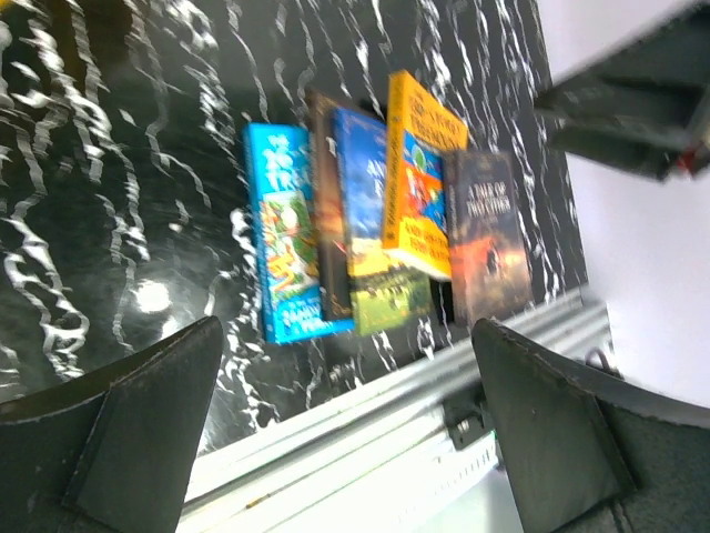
1. Against the blue book at column 391, row 293, is the landscape book at column 277, row 150 positioned right or left in this shot?
Left
2. With the blue book at column 391, row 293 as the fixed target, is the landscape book at column 277, row 150 moved down or up in the image?
Down
